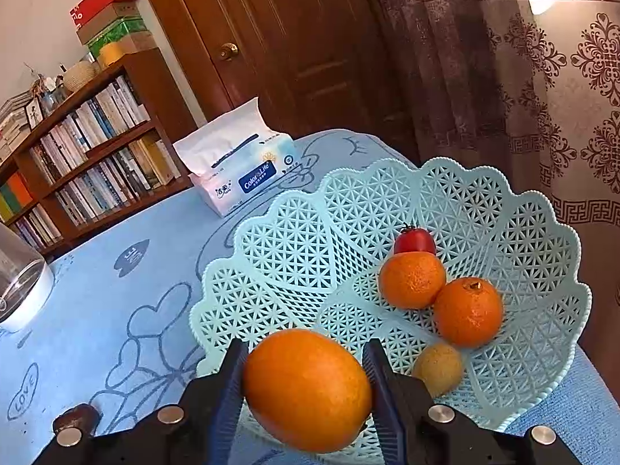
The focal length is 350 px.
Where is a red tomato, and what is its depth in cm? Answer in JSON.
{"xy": [415, 242], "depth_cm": 22.1}
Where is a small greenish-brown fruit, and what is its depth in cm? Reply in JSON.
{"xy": [439, 368], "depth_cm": 15.3}
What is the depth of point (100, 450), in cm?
6.6
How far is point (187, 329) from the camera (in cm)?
27.9
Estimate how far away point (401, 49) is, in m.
0.85
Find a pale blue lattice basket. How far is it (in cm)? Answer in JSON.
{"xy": [307, 253], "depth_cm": 25.8}
